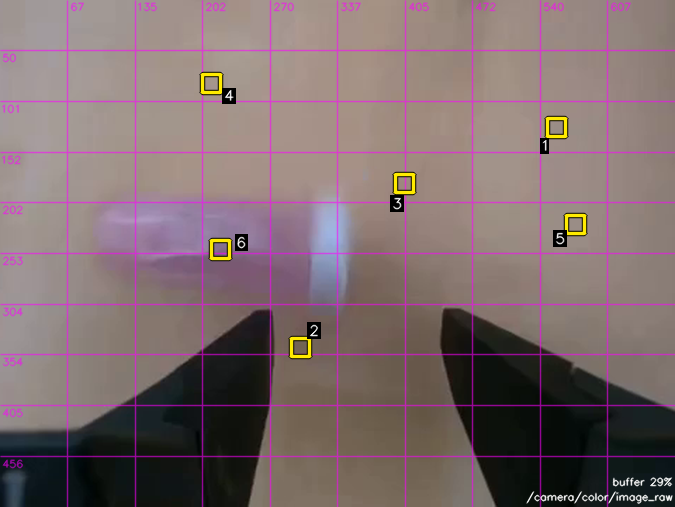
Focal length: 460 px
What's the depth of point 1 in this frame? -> ~0.131 m
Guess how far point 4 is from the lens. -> ~0.138 m
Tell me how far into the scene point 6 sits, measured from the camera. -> ~0.134 m
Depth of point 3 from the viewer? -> ~0.132 m
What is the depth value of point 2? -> ~0.131 m
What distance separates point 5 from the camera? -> ~0.129 m
